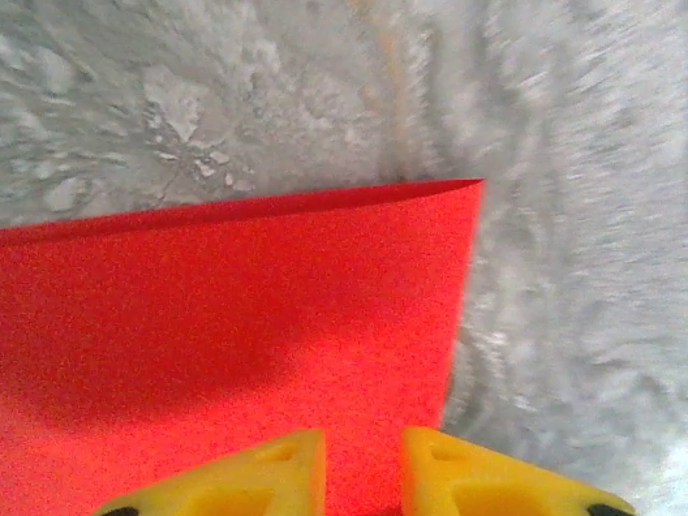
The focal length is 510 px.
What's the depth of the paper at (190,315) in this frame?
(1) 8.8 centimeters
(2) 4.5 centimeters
1
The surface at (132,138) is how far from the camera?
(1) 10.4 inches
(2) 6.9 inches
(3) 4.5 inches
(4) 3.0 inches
4
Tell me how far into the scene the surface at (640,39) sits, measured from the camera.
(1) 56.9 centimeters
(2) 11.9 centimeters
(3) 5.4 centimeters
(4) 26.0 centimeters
2
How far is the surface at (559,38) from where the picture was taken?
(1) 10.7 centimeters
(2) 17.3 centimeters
1
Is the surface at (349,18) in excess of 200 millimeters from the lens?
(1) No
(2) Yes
1
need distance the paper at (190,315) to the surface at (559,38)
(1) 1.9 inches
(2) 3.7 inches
2
